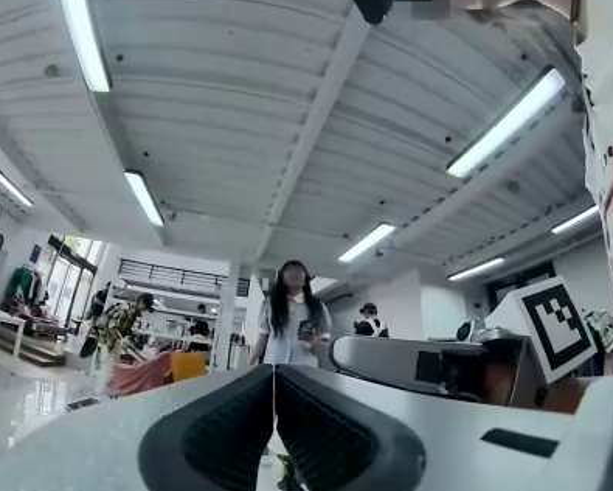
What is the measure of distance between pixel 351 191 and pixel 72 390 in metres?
4.595

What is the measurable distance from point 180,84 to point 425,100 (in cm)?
207.8

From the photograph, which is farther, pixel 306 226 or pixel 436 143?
pixel 306 226

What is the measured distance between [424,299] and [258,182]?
4060 mm

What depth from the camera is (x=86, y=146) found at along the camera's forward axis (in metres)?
1.966

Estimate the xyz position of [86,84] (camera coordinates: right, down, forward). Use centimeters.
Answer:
(-163.7, -128.1, 111.5)

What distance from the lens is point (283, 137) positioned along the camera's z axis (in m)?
2.192

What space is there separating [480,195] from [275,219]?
285.0cm

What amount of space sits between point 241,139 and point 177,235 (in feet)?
9.340

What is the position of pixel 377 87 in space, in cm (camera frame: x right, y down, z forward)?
(61.2, -127.7, 170.6)

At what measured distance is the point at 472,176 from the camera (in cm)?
258.3

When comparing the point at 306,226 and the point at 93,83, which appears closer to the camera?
the point at 93,83

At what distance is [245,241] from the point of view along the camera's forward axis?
14.299 feet

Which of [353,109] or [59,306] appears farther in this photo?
[59,306]

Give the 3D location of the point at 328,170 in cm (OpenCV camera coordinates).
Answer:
(25.7, -85.4, 261.3)

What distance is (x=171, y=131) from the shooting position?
2.001 meters

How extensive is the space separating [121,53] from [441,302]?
632.9 centimetres

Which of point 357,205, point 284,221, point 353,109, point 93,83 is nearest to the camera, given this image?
point 93,83

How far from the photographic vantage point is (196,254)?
14.546ft

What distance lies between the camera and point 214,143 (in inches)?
87.27

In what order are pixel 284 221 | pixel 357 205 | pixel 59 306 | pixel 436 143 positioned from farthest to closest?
pixel 59 306 → pixel 284 221 → pixel 357 205 → pixel 436 143

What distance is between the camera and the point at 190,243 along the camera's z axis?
443.4 centimetres

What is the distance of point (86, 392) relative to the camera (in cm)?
198.6
